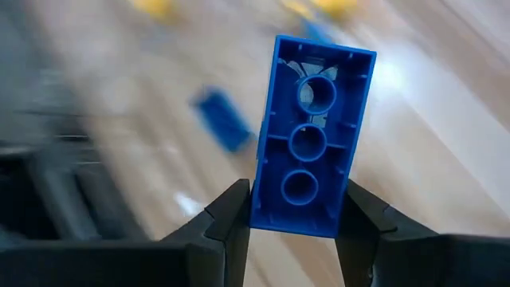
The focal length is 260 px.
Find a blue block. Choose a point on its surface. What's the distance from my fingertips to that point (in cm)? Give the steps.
Where the fingertips would meet: at (283, 188), depth ≈ 10.9 cm
Blue block: at (298, 163), depth ≈ 8.3 cm
Ahead = object depth - fingertip depth = 8.3 - 10.9 = -2.6 cm
Right of the fingertips ≈ 0.2 cm
Down from the fingertips ≈ -1.3 cm
Total distance = √(ahead² + right² + down²) = √((-2.6)² + 0.2² + (-1.3)²) = 2.9 cm
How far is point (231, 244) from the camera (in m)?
0.07
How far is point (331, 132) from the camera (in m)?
0.08
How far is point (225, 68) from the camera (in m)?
0.28
